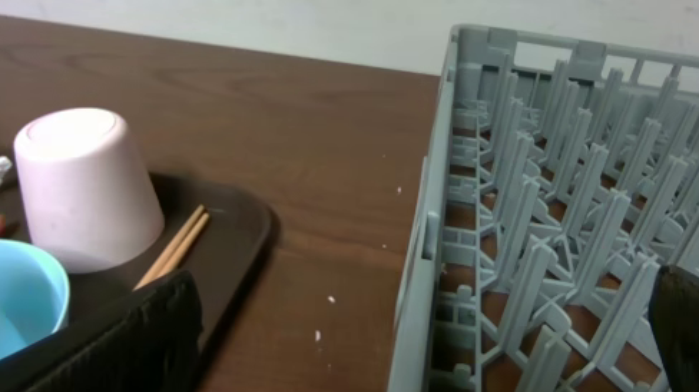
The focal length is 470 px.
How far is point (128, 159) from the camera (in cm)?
28.3
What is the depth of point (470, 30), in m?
0.485
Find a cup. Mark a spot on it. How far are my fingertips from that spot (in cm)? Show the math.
Where the fingertips would meet: at (413, 308), depth ~ 9.5 cm
Cup: at (92, 206), depth ~ 26.9 cm
Forward = object depth - fingertip depth = 26.9 - 9.5 = 17.4 cm
Right of the fingertips ~ -18.8 cm
Down from the fingertips ~ 0.5 cm
Total distance = sqrt(forward**2 + right**2 + down**2) = sqrt(17.4**2 + (-18.8)**2 + 0.5**2) = 25.6 cm
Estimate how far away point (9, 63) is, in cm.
51.8
